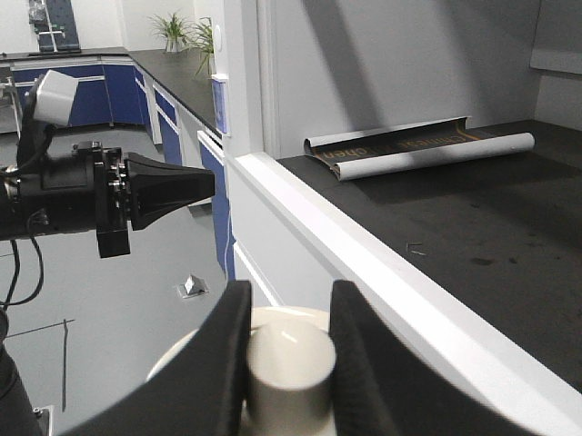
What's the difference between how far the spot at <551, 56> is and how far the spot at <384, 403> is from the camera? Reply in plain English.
The spot at <551, 56> sits 100.4 centimeters further back.
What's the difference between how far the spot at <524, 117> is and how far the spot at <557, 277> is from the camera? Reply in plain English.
The spot at <524, 117> sits 66.1 centimeters further back.
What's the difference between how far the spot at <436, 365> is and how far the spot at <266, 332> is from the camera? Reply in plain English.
The spot at <436, 365> sits 29.2 centimeters further back.
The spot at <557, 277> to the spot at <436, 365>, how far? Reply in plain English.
Roughly 21.4 centimeters.
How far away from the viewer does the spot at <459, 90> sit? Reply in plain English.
I'd estimate 106.4 centimeters.
